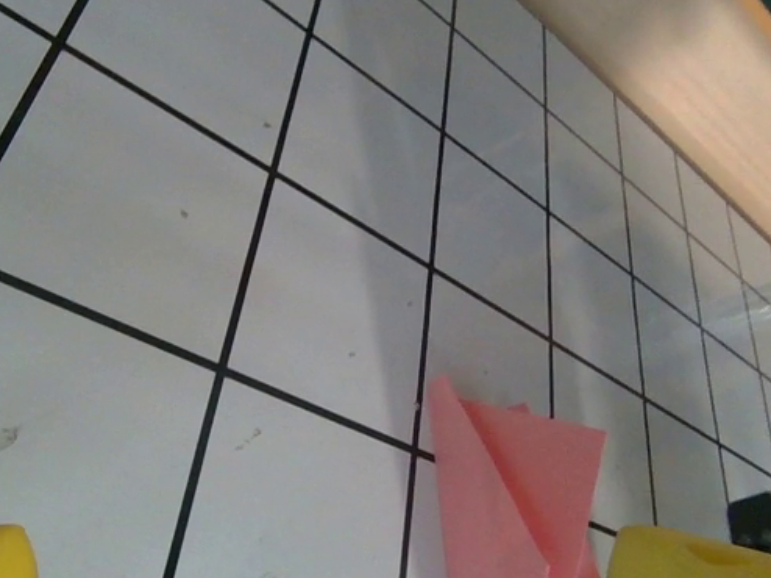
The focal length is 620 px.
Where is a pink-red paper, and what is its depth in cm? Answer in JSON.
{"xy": [517, 472], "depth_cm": 25.8}
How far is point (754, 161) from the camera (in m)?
0.63
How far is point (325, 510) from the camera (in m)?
0.24
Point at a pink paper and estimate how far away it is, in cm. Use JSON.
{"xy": [495, 566], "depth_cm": 24.6}
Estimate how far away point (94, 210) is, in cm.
22.4
